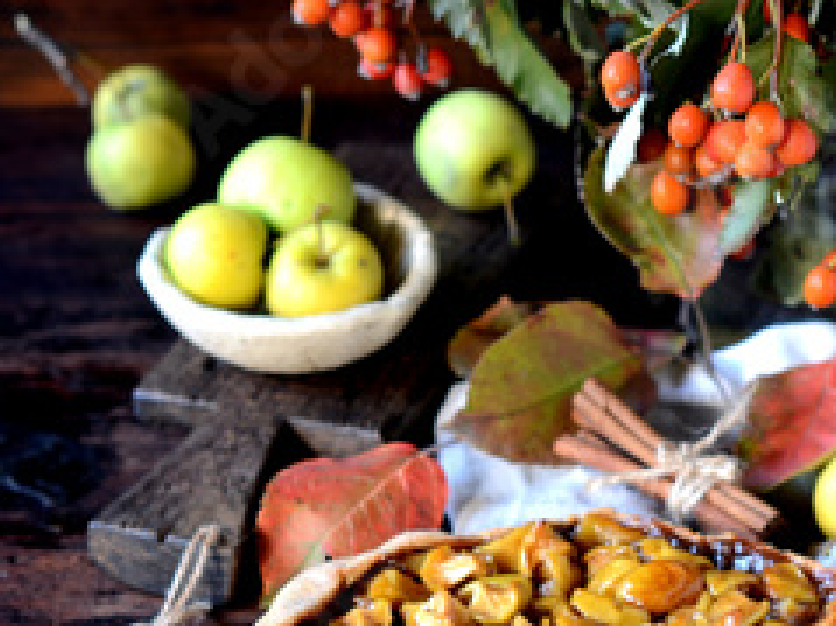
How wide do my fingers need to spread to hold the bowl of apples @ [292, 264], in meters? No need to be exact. About 0.12 meters.
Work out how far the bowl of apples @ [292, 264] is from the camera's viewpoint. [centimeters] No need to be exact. It's roughly 117 centimeters from the lens.
